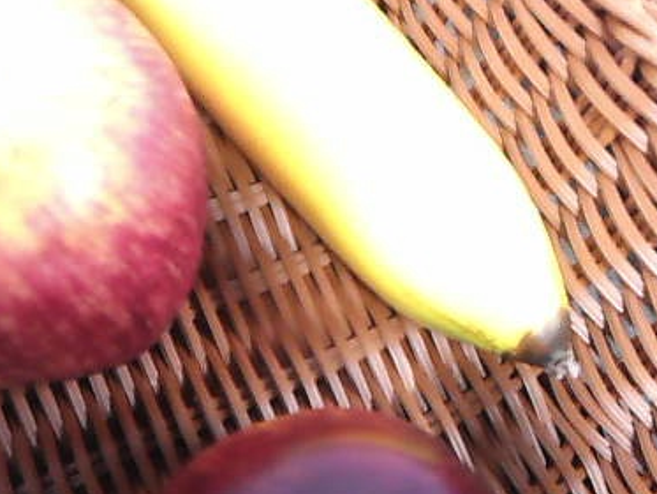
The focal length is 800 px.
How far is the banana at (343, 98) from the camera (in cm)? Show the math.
Real size ≈ 3.8 cm
Edge pixels: (262, 171), (408, 41)
Size in the image = √((408 - 262)² + (171 - 41)²) = 195 px
Depth = focal length × real size / size in the image = 800 × 3.8 / 195 = 15.6 cm
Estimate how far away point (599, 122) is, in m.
0.151
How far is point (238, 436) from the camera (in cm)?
11.5
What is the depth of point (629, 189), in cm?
14.7
